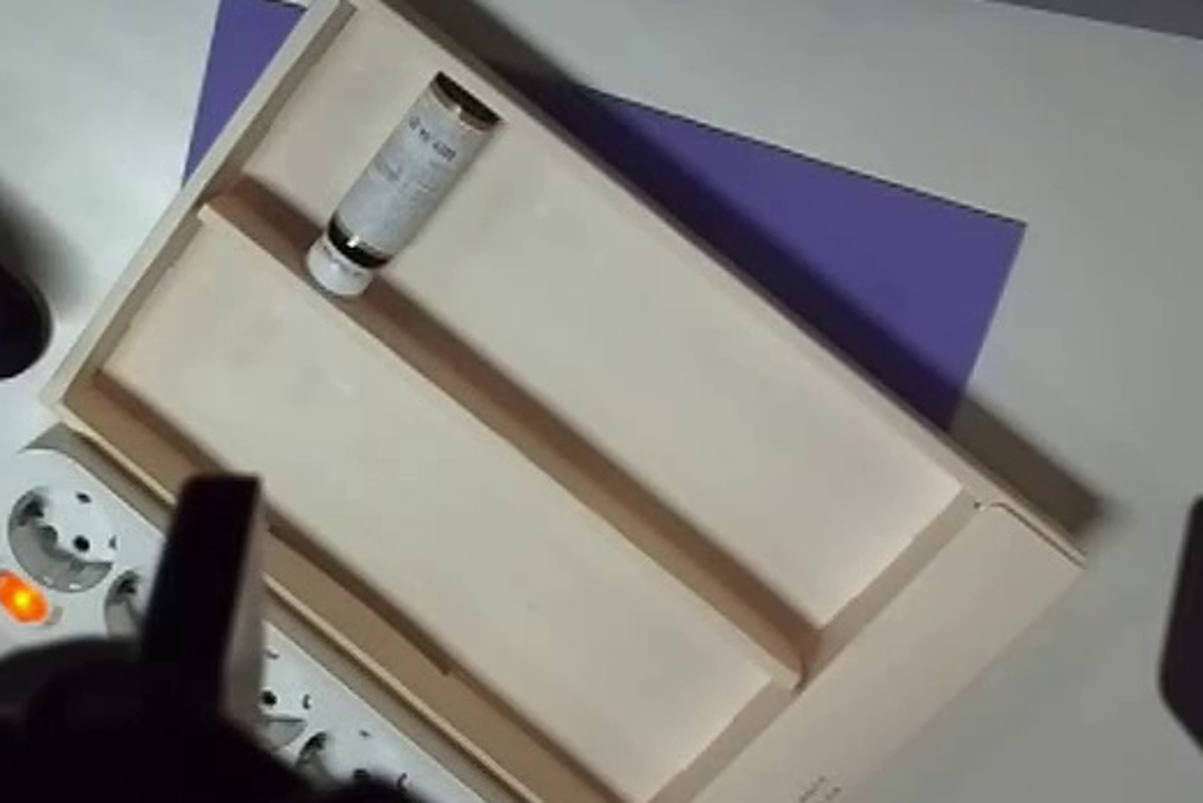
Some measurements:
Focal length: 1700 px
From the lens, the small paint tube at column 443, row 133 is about 0.510 m away.
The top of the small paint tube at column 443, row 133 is 0.026 m above the table.
